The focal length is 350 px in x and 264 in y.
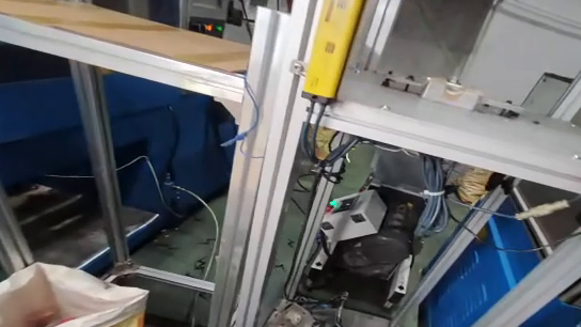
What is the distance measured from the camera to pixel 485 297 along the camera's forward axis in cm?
93.4

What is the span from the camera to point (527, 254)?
90.0 cm

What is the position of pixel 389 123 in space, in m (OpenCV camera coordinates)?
(0.117, -0.061, 0.410)

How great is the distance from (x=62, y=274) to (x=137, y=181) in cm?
79.7

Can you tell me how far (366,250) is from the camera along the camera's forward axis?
53.59 inches

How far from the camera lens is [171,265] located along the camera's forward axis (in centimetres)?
168.3

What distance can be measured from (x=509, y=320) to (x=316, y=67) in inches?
23.08

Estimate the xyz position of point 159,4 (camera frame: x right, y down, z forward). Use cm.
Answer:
(-34.8, -57.7, 120.8)

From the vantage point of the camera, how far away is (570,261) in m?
0.403

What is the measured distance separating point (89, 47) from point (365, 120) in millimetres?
371

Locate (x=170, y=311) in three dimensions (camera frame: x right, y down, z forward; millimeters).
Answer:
(-513, 850, 1499)

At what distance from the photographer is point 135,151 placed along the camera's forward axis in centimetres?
145.9

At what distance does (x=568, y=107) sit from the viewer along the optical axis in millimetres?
689

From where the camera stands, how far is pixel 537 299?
43.7cm

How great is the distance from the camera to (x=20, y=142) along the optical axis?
129.0cm
